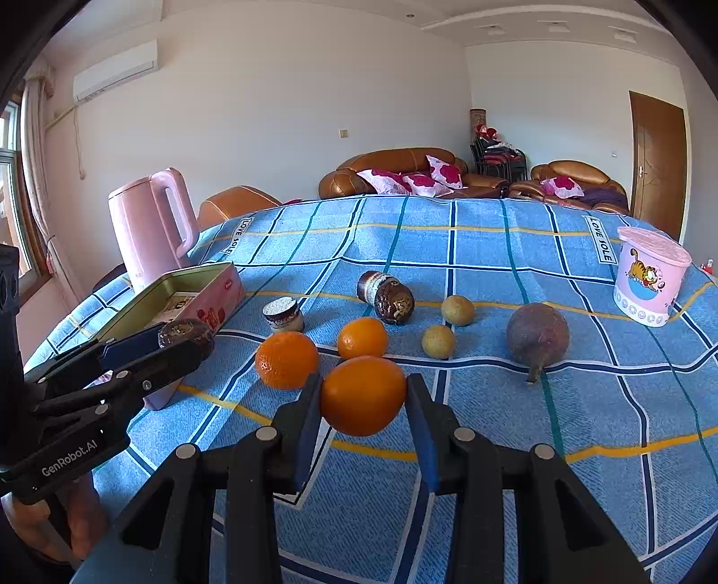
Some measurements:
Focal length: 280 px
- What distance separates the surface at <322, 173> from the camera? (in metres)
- About 2.457 m.
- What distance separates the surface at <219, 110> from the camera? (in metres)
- About 1.638 m.
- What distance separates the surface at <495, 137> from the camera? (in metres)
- About 3.065 m.
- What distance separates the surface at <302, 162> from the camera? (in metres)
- About 2.292 m.
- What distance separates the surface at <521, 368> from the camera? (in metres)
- About 0.172 m.
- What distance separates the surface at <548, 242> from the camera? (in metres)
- About 0.303 m.
